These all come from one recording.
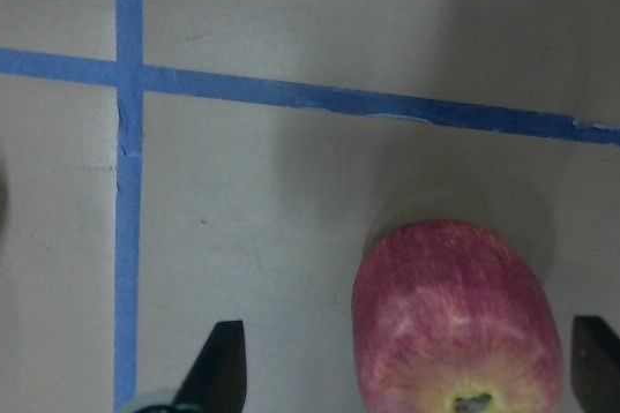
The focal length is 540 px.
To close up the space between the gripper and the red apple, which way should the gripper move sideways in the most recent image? right
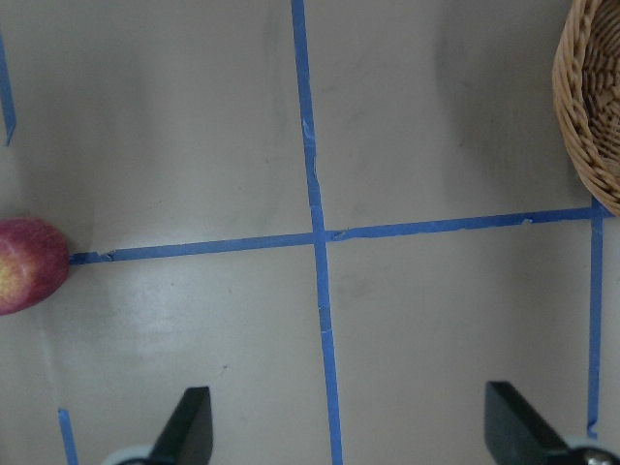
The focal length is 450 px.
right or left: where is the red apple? left
